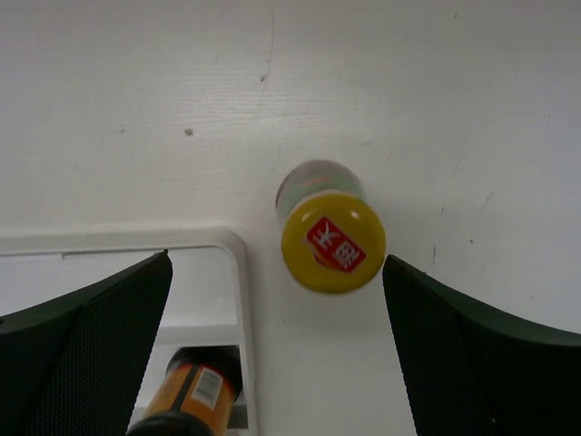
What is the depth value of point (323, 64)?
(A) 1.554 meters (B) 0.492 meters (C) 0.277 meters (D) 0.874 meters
(C) 0.277 meters
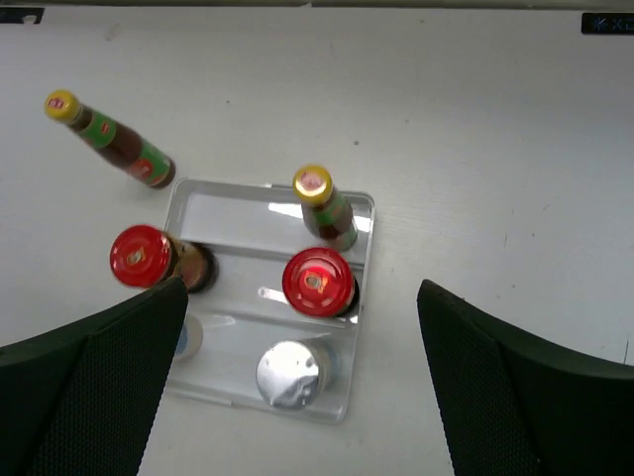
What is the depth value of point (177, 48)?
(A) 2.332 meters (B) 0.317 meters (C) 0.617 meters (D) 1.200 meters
(C) 0.617 meters
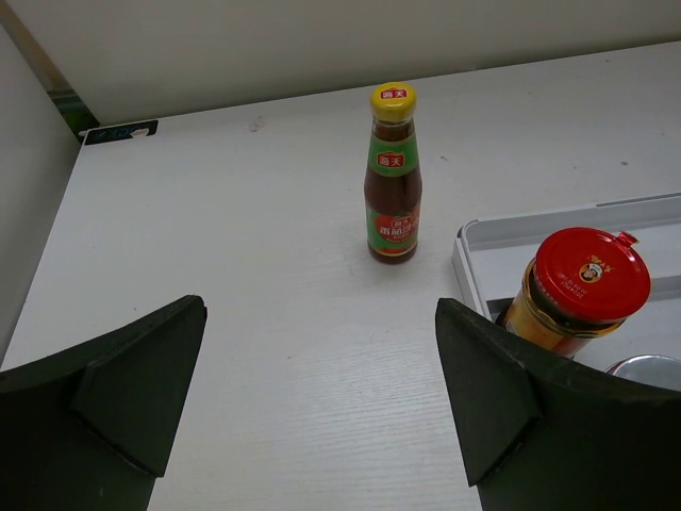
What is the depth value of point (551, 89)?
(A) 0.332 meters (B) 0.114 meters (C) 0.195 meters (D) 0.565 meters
(D) 0.565 meters
